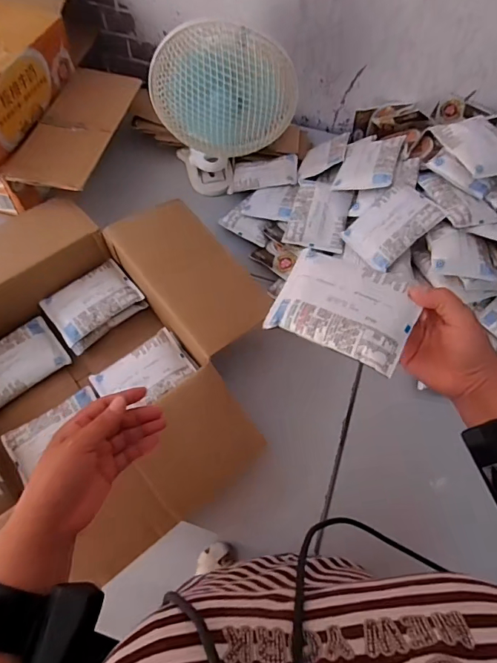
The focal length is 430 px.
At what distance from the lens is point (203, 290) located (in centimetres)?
58.5

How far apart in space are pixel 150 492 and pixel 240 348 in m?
0.215

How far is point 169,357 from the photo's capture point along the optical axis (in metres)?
0.616

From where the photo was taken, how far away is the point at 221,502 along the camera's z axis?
1.765 ft

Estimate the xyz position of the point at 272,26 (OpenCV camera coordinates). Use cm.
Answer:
(4.2, -53.6, 74.9)

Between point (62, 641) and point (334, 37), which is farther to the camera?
point (334, 37)

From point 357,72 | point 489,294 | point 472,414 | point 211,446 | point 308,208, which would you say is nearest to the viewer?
point 472,414

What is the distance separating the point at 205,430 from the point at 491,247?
20.02 inches

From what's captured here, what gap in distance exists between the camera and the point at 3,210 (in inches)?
30.35

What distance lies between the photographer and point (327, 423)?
61.9 centimetres

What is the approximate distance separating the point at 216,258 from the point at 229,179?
0.292m

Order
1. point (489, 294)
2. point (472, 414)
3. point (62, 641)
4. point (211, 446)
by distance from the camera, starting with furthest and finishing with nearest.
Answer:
point (489, 294) > point (211, 446) > point (472, 414) > point (62, 641)

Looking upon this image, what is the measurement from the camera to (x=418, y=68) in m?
0.751

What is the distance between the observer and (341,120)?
88.8 centimetres

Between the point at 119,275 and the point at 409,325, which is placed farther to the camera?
the point at 119,275

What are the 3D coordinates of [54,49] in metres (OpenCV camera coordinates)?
(-0.336, -0.489, 0.739)

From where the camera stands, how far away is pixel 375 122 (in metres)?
0.813

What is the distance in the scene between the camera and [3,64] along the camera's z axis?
2.136 feet

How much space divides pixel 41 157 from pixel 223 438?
0.545 metres

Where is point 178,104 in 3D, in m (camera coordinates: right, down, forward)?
(-0.110, -0.356, 0.667)

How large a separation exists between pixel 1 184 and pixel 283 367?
0.561 meters

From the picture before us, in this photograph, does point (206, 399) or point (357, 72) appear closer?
point (206, 399)

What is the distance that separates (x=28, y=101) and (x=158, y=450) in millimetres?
614
